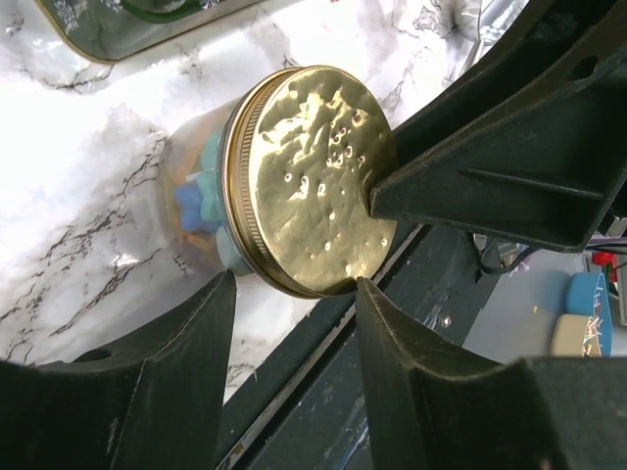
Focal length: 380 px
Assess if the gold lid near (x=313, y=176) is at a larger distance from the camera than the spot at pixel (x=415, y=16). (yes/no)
No
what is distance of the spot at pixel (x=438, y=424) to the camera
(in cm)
Approximately 5.4 centimetres
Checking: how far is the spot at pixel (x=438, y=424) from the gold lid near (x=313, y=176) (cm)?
Approximately 9.1 centimetres
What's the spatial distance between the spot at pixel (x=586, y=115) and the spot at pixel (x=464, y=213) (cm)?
Approximately 5.1 centimetres
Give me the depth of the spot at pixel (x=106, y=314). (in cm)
Approximately 14.5 centimetres
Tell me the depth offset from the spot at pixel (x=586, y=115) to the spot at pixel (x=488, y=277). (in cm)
Approximately 28.1 centimetres
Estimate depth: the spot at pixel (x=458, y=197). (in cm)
Approximately 14.7 centimetres
